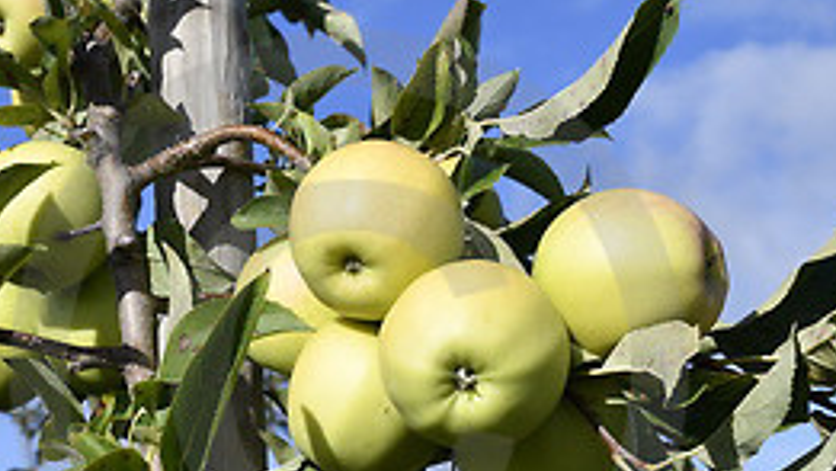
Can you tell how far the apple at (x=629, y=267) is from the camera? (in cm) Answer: 82.0 centimetres.
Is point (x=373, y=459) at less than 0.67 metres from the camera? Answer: No.
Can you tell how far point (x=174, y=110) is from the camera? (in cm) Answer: 104.1 centimetres.
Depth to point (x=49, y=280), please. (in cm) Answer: 101.5 centimetres.
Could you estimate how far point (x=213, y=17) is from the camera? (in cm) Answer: 106.0 centimetres.
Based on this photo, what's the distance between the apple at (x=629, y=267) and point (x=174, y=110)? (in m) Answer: 0.312 metres.
